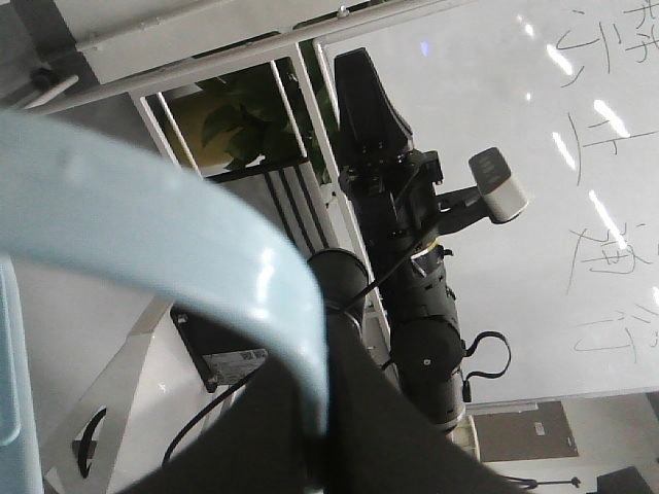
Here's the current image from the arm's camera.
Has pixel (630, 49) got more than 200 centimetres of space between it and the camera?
no

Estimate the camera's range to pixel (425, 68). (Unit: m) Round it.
Looks like 1.00 metres.

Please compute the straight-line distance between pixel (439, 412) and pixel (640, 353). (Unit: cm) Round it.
roughly 110 centimetres

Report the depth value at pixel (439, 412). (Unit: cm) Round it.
It's about 42 centimetres away.

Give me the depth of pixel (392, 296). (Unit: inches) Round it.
Looks like 15 inches.

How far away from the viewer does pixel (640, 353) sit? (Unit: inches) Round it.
Depth: 49 inches.

